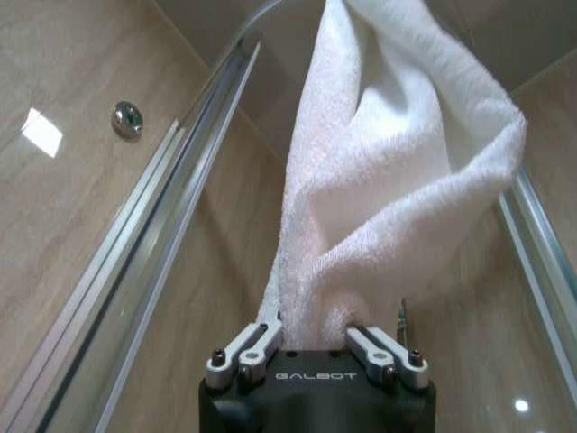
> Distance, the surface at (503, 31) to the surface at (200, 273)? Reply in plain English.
Best guess: 1257 millimetres.
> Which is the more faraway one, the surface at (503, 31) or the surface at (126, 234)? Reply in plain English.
The surface at (503, 31) is the more distant one.
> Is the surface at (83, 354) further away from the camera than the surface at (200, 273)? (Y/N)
N.
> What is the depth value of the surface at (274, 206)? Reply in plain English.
I'd say 1398 millimetres.
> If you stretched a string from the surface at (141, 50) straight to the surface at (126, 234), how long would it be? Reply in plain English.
roughly 633 millimetres
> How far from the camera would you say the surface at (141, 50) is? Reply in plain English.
1131 millimetres, roughly.
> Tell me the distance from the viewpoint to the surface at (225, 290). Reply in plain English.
About 1060 millimetres.
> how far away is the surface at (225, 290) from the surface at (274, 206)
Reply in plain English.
Straight line: 446 millimetres.
